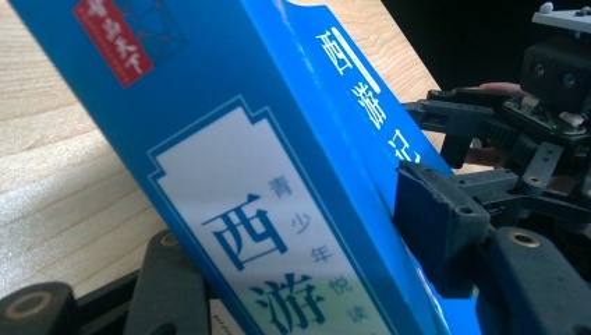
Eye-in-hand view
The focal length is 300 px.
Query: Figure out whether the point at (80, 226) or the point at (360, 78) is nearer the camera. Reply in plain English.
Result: Between the point at (360, 78) and the point at (80, 226), the one closer to the camera is the point at (80, 226).
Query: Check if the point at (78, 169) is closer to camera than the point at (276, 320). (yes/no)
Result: no
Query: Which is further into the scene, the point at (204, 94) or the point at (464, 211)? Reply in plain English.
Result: Checking the point at (204, 94) against the point at (464, 211), the farther from the camera turns out to be the point at (464, 211).
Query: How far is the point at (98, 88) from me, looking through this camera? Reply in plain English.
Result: The z-distance from the camera to the point at (98, 88) is 5.1 centimeters.
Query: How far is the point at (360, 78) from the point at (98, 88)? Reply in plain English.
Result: Taking depth into account, the point at (360, 78) and the point at (98, 88) are 13.4 centimeters apart.
